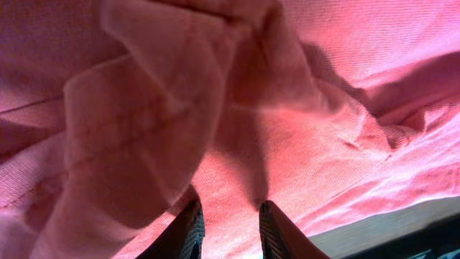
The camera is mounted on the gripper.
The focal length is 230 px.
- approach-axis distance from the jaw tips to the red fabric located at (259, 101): 9 millimetres
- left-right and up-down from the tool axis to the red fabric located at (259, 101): 11 millimetres right, 45 millimetres up
